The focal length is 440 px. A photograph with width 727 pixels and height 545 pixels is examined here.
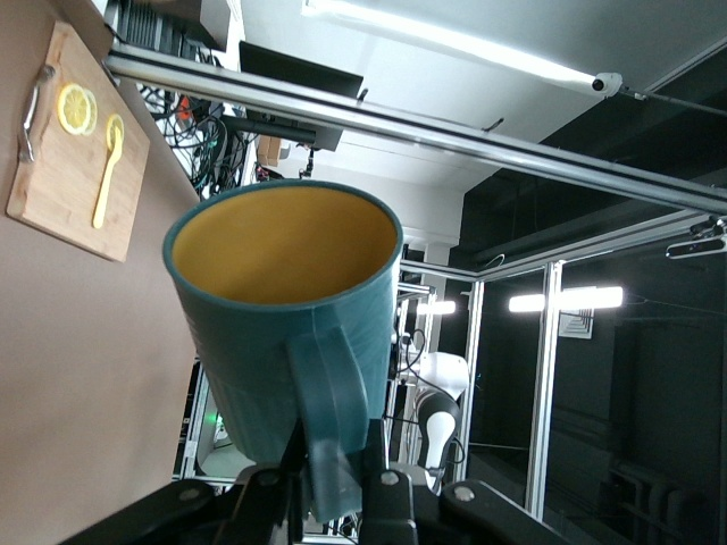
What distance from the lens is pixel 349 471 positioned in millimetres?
133

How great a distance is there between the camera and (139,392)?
1.098 m

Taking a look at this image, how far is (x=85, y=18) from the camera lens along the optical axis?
0.565 metres

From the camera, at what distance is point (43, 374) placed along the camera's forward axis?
615 millimetres

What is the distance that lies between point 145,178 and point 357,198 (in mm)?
868

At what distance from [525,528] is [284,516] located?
0.184ft

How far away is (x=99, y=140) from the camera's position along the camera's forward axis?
2.078 ft

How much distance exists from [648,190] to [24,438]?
1080 mm

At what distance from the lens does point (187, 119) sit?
106.4 centimetres

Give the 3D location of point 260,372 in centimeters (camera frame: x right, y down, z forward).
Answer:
(-3.3, 3.0, 13.6)

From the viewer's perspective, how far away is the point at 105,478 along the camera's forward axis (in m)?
0.938

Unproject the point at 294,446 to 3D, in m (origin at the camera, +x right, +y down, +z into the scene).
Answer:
(-0.023, 0.053, 0.138)

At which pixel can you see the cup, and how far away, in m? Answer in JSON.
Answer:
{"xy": [291, 329], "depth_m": 0.125}

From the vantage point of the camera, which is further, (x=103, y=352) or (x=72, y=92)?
(x=103, y=352)

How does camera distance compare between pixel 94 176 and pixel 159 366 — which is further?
pixel 159 366

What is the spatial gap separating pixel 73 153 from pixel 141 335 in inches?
22.95

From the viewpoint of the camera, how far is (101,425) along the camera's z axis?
874mm

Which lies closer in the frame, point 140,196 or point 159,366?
point 140,196
